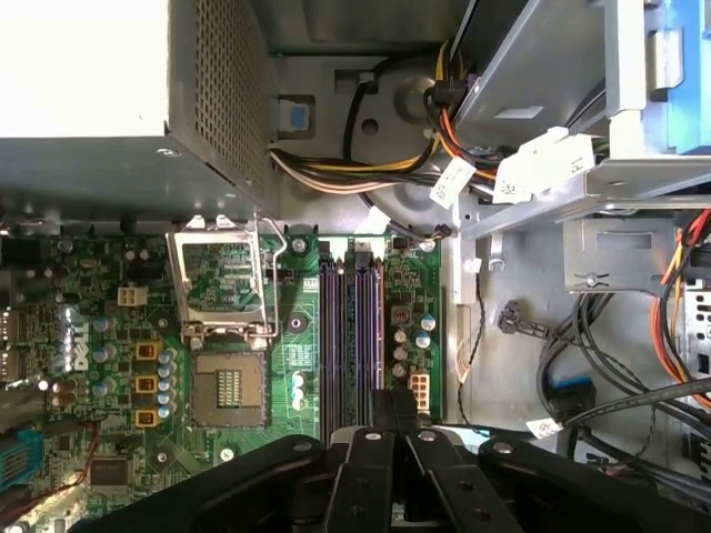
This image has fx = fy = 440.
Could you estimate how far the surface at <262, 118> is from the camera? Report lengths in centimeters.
21 centimeters, roughly.

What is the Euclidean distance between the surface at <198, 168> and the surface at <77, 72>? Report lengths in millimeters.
The distance is about 40 millimeters.

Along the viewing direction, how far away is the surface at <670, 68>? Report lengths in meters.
The camera is 0.10 meters from the surface at <670, 68>.

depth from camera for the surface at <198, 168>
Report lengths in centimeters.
Its depth is about 14 centimeters.

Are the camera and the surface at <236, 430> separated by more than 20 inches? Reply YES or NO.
NO

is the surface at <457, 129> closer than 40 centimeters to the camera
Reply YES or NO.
YES

